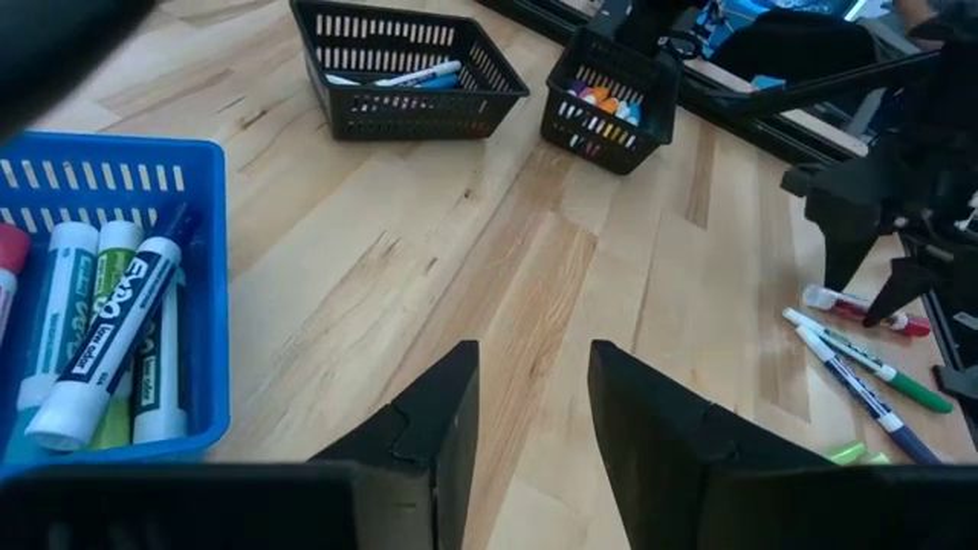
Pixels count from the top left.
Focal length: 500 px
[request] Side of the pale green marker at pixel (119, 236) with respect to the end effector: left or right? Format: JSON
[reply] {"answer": "left"}
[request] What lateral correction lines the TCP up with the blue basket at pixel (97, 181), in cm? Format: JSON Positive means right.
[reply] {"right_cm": -19.7}
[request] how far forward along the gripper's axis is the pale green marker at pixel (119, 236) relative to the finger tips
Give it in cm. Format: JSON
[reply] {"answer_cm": 13.3}
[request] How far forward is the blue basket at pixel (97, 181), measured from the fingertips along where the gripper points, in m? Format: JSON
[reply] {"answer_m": 0.136}
